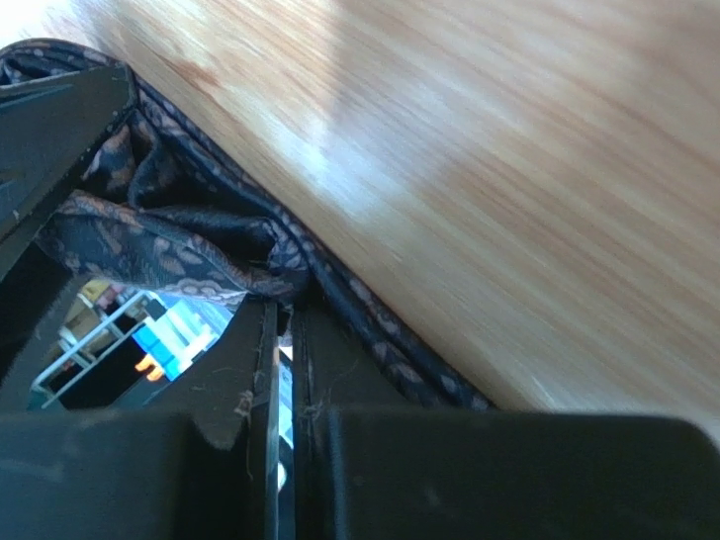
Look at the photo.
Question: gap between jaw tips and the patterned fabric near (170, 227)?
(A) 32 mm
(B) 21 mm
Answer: A

